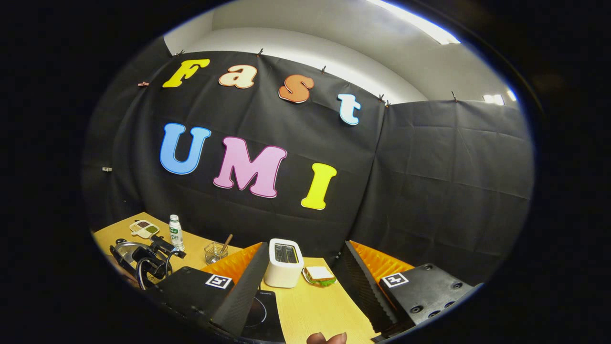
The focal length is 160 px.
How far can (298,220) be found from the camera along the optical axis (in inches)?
35.19

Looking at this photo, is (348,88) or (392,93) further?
(392,93)

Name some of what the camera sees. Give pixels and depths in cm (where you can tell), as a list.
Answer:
- toaster (283, 263): 43.1 cm
- pot (125, 250)
- sandwich (319, 275): 50.2 cm

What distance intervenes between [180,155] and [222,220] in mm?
498

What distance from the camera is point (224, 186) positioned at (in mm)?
758

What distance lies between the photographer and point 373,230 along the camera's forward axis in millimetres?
925

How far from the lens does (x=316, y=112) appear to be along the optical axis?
92.4 cm

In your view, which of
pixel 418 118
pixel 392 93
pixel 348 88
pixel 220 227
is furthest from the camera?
pixel 392 93

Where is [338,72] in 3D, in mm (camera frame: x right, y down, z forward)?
(310, -1105, 1117)

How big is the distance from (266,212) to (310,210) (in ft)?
0.880

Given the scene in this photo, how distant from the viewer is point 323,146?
93.3cm

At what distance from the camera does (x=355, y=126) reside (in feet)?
3.334

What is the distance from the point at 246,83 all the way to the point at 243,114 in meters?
0.289

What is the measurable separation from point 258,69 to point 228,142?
2.131 ft

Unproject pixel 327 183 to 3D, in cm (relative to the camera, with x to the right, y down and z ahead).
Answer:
(13.5, 5.5, 94.4)

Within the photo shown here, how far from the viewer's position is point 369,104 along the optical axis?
1.075 metres

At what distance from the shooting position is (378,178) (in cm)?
103.5

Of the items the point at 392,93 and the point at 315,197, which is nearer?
the point at 315,197
